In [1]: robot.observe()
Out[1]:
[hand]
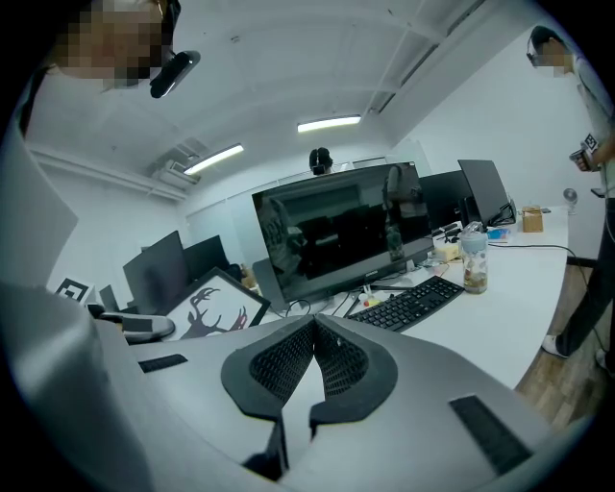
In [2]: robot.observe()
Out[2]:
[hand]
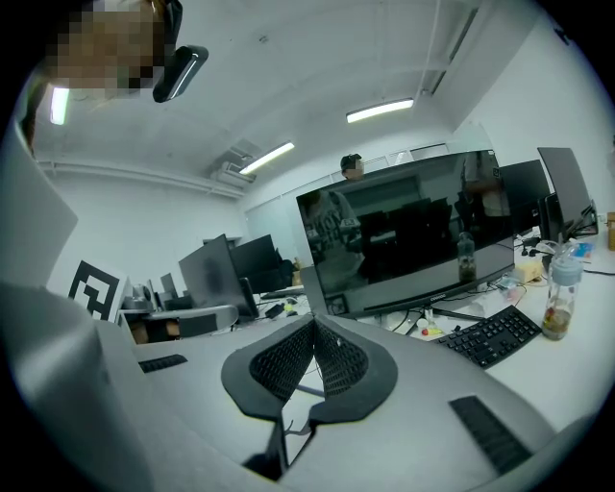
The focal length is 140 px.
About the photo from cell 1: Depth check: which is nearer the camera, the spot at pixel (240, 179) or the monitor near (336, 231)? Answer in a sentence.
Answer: The nearer to the camera, of the spot at pixel (240, 179) and the monitor near (336, 231), is the monitor near (336, 231).
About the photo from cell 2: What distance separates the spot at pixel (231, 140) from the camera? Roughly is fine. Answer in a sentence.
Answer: The picture puts the spot at pixel (231, 140) at a depth of 2.4 m.
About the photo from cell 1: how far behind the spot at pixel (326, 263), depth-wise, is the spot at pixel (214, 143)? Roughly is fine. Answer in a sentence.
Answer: The offset in depth of the spot at pixel (214, 143) relative to the spot at pixel (326, 263) is 2.0 m.
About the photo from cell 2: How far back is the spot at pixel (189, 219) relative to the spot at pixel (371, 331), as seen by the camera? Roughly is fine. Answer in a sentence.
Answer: Taking the spot at pixel (371, 331) as the reference, the spot at pixel (189, 219) is farther away by 2.4 m.
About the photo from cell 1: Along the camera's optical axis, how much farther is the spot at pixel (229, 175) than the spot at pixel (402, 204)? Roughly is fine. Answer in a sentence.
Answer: Measured from the camera, the spot at pixel (229, 175) sits behind the spot at pixel (402, 204) by 2.4 m.
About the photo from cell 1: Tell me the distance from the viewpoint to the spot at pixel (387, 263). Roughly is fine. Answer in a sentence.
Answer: The camera sees the spot at pixel (387, 263) at a depth of 0.5 m.
